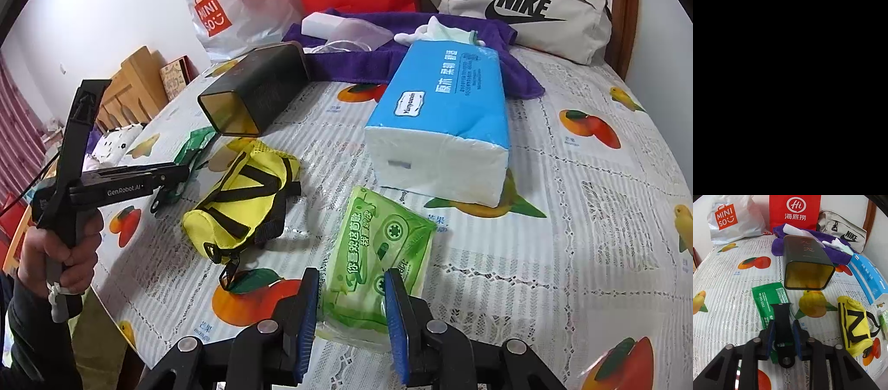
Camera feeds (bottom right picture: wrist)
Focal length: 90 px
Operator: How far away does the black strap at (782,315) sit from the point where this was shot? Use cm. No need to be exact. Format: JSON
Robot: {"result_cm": 13}
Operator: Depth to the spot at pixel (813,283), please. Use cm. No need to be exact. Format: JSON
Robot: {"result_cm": 16}
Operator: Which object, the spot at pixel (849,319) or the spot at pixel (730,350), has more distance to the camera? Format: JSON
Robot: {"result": "spot at pixel (849,319)"}
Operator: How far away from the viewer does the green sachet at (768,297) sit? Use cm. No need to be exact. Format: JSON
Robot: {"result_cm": 15}
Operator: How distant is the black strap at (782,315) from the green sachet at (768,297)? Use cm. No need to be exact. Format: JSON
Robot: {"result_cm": 4}
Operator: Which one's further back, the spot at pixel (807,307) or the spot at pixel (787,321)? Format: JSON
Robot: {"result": "spot at pixel (807,307)"}
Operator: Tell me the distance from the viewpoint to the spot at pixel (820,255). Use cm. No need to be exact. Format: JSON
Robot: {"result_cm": 14}
